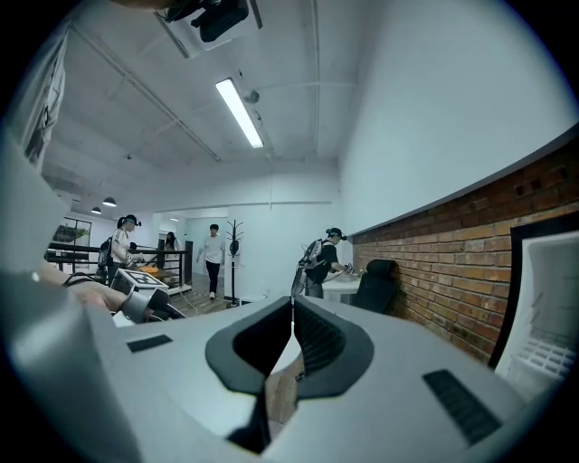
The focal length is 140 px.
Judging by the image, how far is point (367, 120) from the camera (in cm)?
106.0

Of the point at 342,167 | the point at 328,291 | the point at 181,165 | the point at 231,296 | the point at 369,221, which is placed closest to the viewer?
the point at 369,221

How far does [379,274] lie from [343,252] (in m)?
1.358

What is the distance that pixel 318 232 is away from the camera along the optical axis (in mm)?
2625

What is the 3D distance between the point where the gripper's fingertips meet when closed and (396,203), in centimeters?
104.6

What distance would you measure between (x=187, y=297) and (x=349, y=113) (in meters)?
4.864

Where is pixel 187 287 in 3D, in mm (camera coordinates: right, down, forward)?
(-2916, 1590, 3092)

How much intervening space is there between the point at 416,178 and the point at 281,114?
2.091 meters

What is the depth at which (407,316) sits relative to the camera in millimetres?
730

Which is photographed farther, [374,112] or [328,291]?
[328,291]

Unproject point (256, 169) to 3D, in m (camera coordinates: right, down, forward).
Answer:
(-0.837, -1.390, 2.947)

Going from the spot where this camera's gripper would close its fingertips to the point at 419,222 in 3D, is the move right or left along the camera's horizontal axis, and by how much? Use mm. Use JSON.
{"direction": "right", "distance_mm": 854}

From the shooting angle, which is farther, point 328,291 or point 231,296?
point 231,296

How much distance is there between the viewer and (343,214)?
97.46 inches

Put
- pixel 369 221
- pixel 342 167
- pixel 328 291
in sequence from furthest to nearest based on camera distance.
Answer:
pixel 342 167 → pixel 328 291 → pixel 369 221

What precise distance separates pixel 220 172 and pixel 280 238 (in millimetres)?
2275

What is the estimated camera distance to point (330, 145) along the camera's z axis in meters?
2.292

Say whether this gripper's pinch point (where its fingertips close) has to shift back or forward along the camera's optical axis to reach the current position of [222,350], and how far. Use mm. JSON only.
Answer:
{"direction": "back", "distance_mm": 63}

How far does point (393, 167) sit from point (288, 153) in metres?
2.436

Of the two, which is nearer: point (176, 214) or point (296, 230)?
point (296, 230)

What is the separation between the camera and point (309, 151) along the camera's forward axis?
2.671 metres

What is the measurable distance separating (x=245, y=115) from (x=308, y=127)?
112.5 centimetres

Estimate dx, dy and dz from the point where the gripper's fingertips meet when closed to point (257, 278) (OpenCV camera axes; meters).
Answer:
(-0.724, 0.961, 2.580)

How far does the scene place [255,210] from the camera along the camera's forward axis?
112.76 inches

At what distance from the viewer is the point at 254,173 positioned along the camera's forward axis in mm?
2942

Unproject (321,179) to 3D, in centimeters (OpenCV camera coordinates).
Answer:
(59.7, -104.8, 271.9)

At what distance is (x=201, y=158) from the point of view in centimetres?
305.4
